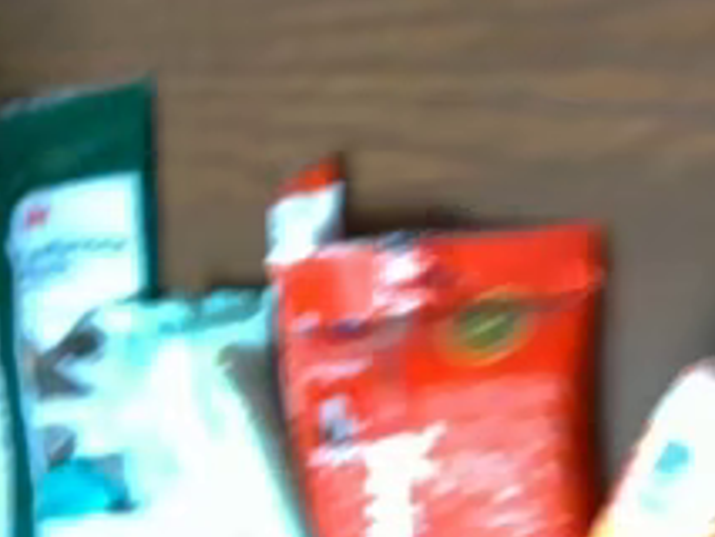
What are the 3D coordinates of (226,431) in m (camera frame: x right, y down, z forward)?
(-0.044, 0.058, 0.406)

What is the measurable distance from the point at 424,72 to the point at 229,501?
0.169 metres

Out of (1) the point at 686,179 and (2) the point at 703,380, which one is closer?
(2) the point at 703,380

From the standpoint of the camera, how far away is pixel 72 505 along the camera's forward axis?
18.14 inches

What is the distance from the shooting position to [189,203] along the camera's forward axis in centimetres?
45.4

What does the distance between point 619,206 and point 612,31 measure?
59 mm

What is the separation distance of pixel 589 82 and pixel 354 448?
14.4cm

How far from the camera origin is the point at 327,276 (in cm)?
38.9

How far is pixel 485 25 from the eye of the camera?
382 mm

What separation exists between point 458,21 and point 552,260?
9.6 cm

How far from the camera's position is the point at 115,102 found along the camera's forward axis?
47.5cm

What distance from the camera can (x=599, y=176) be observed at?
13.98 inches

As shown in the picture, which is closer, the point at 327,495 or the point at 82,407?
the point at 327,495

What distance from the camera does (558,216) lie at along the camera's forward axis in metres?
0.362

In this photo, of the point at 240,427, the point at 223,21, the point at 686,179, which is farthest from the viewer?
the point at 223,21

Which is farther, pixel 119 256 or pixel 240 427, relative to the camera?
pixel 119 256

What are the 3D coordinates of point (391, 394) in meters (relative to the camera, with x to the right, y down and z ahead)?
(0.012, 0.041, 0.358)

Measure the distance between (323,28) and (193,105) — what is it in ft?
0.220

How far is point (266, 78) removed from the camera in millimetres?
435

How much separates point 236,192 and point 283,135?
0.100 ft

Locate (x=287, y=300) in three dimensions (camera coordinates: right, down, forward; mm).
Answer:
(-23, 11, 397)

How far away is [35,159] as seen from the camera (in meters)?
0.490

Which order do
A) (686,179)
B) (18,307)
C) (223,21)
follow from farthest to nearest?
1. (18,307)
2. (223,21)
3. (686,179)
